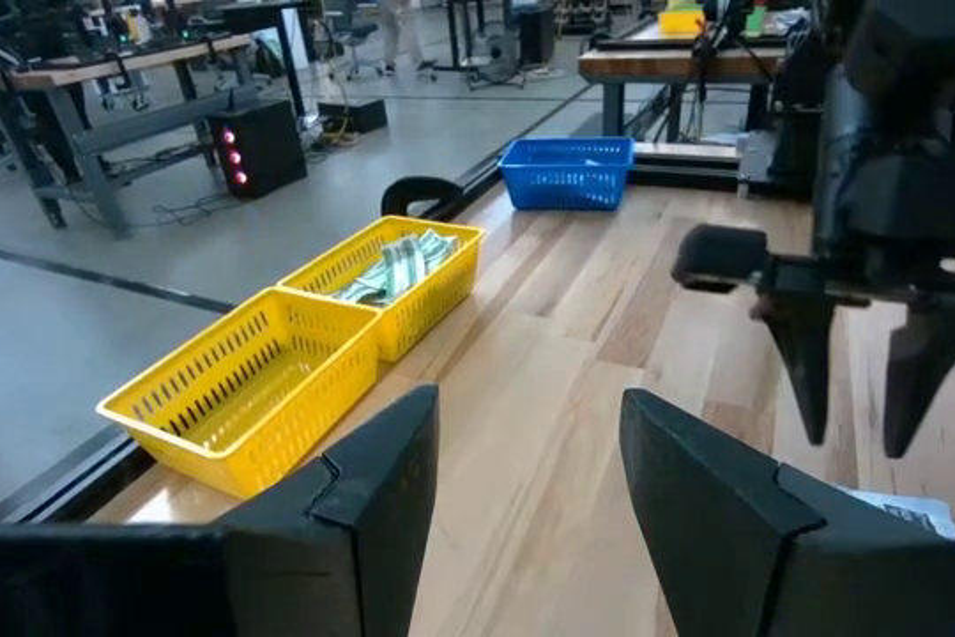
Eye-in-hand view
- If you covered the half of the photo that does show the yellow bin at <239, 400>, which half would stay visible, left or right?
= right
- If the image is split into two equal columns numbered 0 and 1 from the left, which holds the yellow bin at <239, 400>, column 0 or column 1?
= column 0
